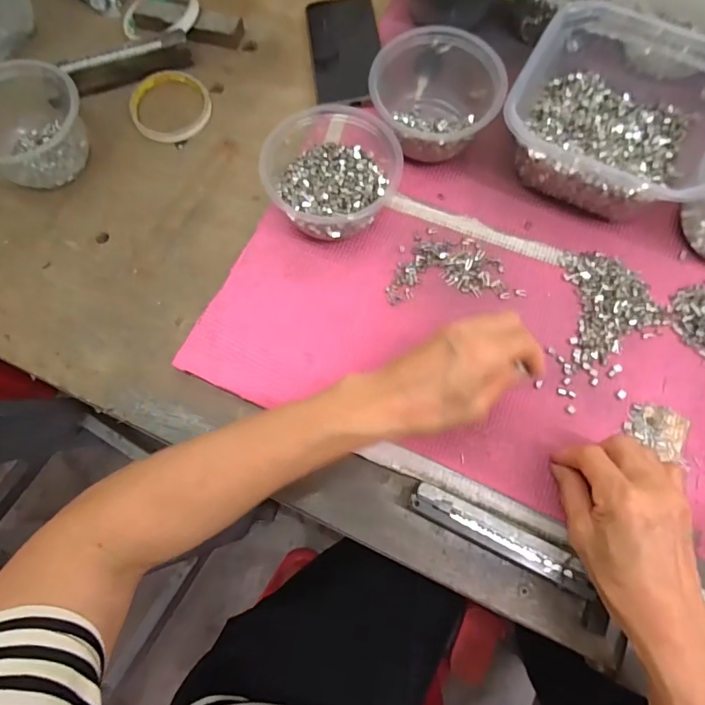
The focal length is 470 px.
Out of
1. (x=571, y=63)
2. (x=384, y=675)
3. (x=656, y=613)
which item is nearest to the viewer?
(x=656, y=613)

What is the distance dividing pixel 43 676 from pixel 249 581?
0.832 m

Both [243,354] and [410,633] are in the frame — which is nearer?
[243,354]

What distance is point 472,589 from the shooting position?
1.127 ft

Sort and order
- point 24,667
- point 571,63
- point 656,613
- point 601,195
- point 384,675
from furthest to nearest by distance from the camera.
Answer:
point 384,675, point 571,63, point 601,195, point 656,613, point 24,667

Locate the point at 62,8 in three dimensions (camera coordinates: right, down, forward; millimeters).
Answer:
(-326, -386, 534)

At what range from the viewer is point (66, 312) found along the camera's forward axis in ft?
1.393

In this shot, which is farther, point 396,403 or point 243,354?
point 243,354

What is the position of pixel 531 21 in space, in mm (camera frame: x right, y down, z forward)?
(182, -336, 487)

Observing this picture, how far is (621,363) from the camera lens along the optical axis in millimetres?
389

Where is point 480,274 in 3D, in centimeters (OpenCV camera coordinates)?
(11.3, -6.9, 41.6)

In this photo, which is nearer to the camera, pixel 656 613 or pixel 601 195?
pixel 656 613

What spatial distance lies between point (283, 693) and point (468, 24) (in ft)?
2.330

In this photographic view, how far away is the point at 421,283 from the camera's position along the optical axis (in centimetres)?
41.7

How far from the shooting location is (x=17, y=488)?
0.892 m

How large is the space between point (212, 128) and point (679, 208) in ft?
1.497

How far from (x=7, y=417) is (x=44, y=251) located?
17.55 inches

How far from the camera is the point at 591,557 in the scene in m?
0.292

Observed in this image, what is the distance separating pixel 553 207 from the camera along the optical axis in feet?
1.446

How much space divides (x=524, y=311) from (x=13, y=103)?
505 millimetres

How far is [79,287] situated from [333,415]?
0.290m

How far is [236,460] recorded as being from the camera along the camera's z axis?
291mm

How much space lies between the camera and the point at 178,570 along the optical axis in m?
0.837
